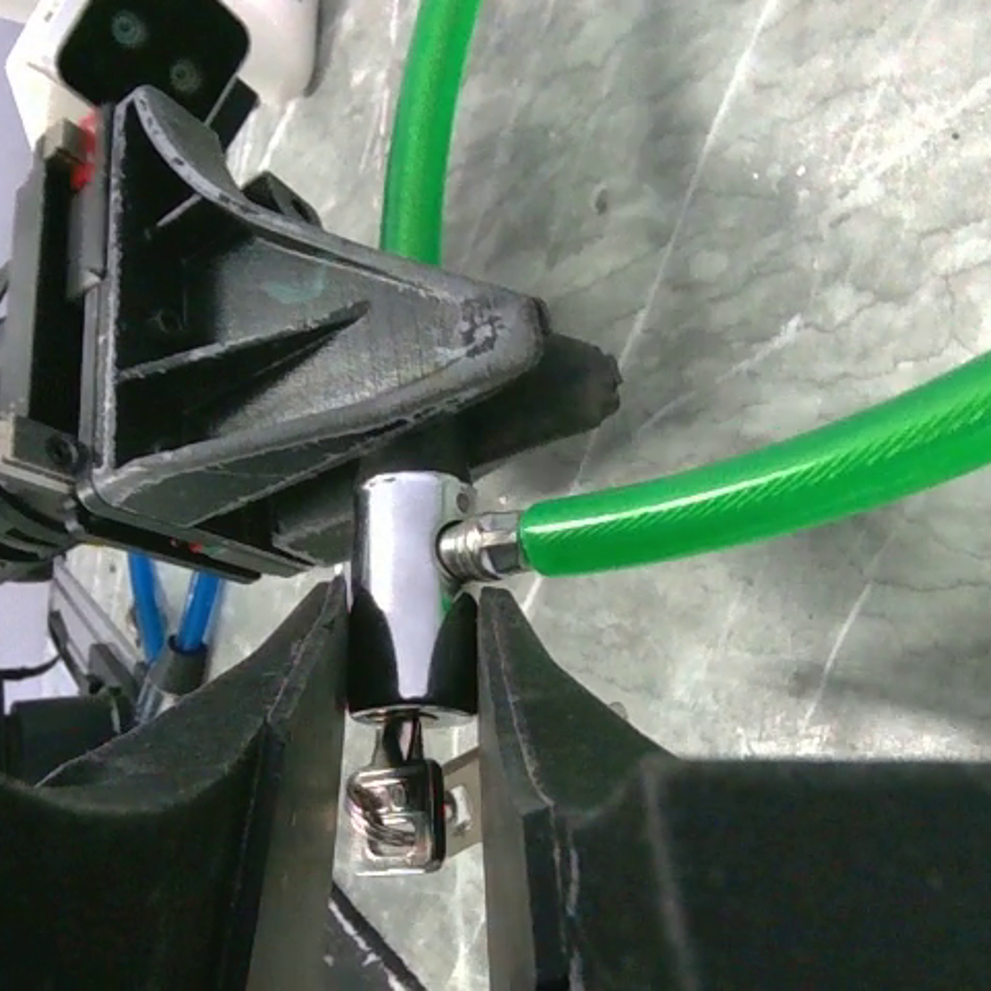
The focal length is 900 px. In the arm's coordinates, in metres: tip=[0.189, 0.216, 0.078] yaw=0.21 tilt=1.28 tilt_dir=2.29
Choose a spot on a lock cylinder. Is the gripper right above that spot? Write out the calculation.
Lock cylinder: at (395, 541)
Spot straight below the gripper: (697, 602)
Error right in the picture: about 0.007 m, ignoring height (the point only appears left of the landing spot because of the viewpoint)
Error up in the picture: about 0.010 m
Picture right, in the arm's axes = (cos(yaw), sin(yaw)) = (cos(0.21), sin(0.21)) = (0.978, 0.208)
Picture up, in the arm's axes = (-sin(yaw), cos(yaw)) = (-0.208, 0.978)
Move = error right * picture right + error up * picture up = 0.007 * (0.978, 0.208) + 0.010 * (-0.208, 0.978) = (0.005, 0.011) m
Target = tip + move = (0.189, 0.216) + (0.005, 0.011) = (0.194, 0.227) m
Distance to move = sqrt(0.005^2 + 0.011^2) = 0.012 m
Lined up (within 0.02 m)? 0.012 < 0.02, so yes
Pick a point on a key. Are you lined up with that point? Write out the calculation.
Key: at (395, 812)
Spot straight below the gripper: (697, 602)
Error right in the picture: about 0.015 m, ignoring height (the point only appears left of the landing spot because of the viewpoint)
Error up in the picture: about -0.029 m
Picture right, in the arm's axes = (cos(yaw), sin(yaw)) = (cos(0.21), sin(0.21)) = (0.978, 0.208)
Picture up, in the arm's axes = (-sin(yaw), cos(yaw)) = (-0.208, 0.978)
Move = error right * picture right + error up * picture up = 0.015 * (0.978, 0.208) + (-0.029) * (-0.208, 0.978) = (0.021, -0.025) m
Target = tip + move = (0.189, 0.216) + (0.021, -0.025) = (0.210, 0.191) m
Distance to move = sqrt(0.021^2 + (-0.025)^2) = 0.033 m
Lined up (within 0.02 m)? 0.033 >= 0.02, so no
